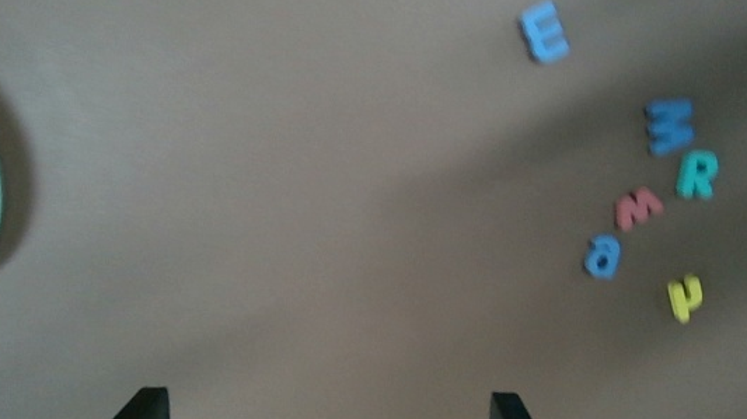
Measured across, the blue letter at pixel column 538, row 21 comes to 0.03 metres.
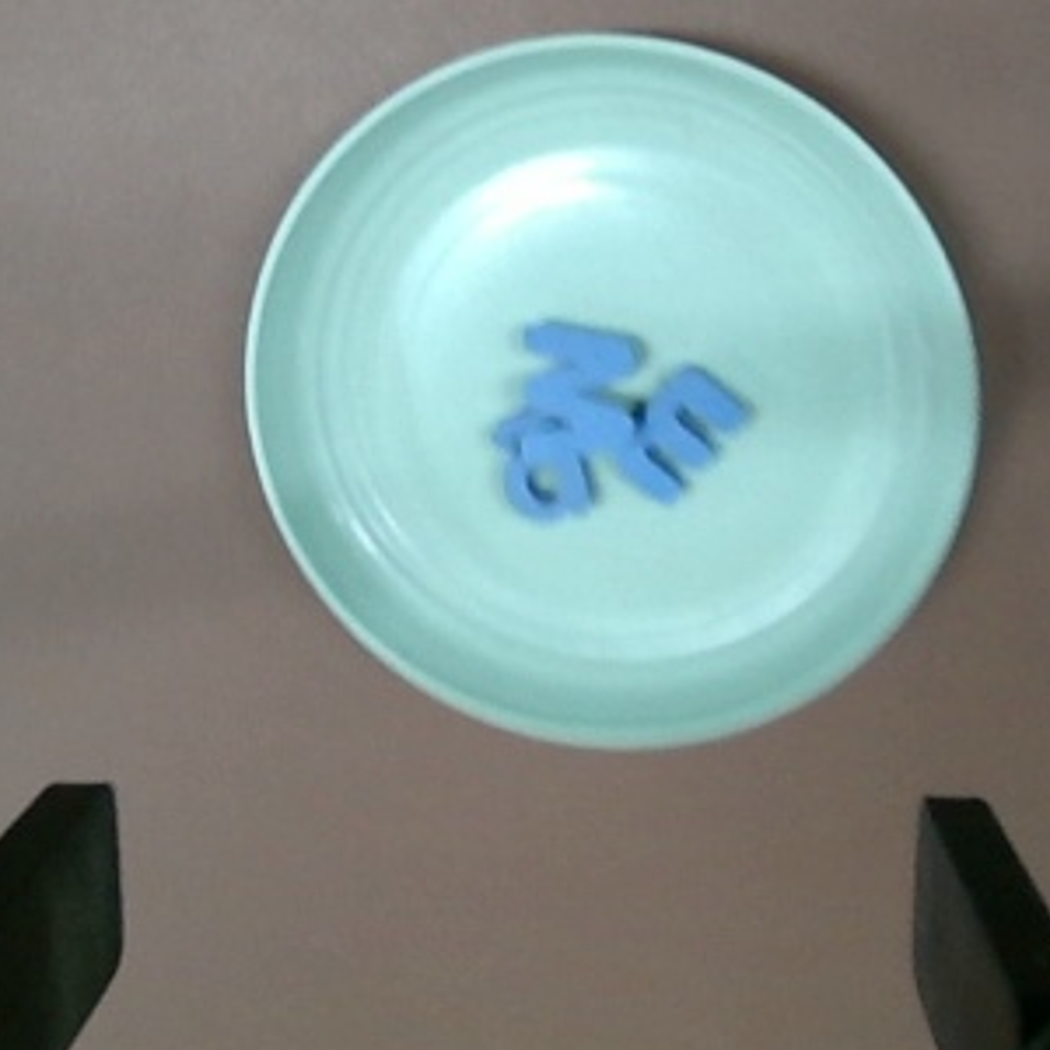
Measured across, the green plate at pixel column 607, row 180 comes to 0.20 metres.
